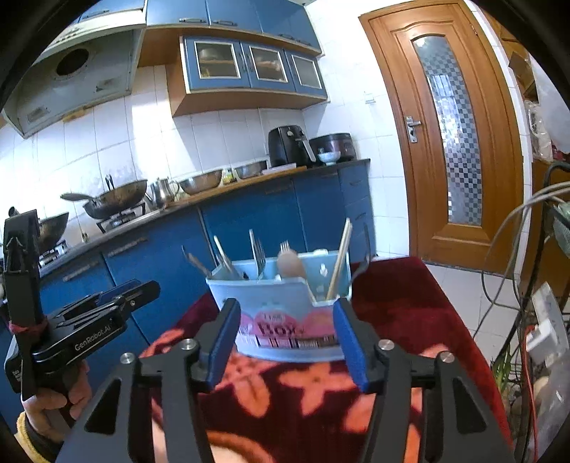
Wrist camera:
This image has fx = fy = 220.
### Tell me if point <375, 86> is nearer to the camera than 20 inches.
nope

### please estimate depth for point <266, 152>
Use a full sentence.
Seen from the camera, point <266, 152> lies at a depth of 58.4 inches.

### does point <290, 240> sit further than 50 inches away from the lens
nope

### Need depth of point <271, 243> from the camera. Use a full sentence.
In camera coordinates, point <271, 243> has a depth of 38.0 inches.

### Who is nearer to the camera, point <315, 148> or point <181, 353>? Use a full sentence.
Of point <315, 148> and point <181, 353>, the shallower in depth is point <181, 353>.

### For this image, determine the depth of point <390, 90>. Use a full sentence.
From where the picture was taken, point <390, 90> is about 41.7 inches away.

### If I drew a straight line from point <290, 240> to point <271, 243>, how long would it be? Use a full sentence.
Taking depth into account, point <290, 240> and point <271, 243> are 4.5 inches apart.

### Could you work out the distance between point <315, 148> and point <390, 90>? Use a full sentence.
The distance separating point <315, 148> and point <390, 90> is roughly 28.0 inches.

